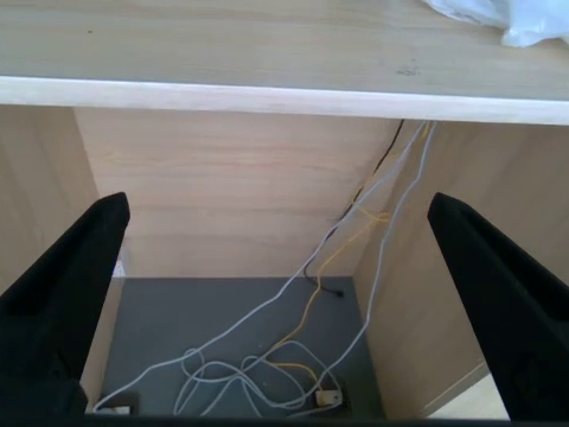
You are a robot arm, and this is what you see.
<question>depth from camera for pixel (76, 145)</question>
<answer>Depth: 810 millimeters.</answer>
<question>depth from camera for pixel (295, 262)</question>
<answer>Depth: 1259 millimeters.</answer>
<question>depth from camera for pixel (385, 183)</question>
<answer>Depth: 1030 millimeters.</answer>
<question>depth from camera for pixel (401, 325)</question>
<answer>Depth: 1006 millimeters.</answer>
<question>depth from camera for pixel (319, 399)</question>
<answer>Depth: 1076 millimeters.</answer>
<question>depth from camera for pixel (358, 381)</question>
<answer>Depth: 1128 millimeters.</answer>
